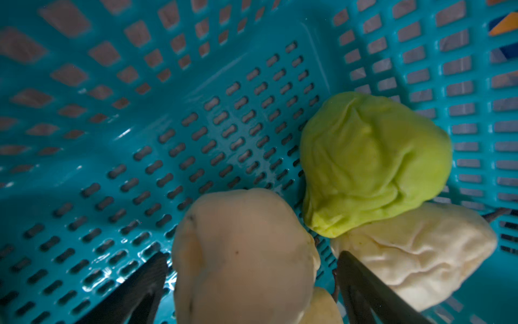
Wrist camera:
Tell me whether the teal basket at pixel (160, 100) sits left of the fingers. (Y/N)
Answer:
Y
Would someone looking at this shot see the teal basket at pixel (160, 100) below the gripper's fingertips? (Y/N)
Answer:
N
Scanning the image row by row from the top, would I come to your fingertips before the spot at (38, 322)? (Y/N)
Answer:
Y
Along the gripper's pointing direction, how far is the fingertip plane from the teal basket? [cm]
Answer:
3.2
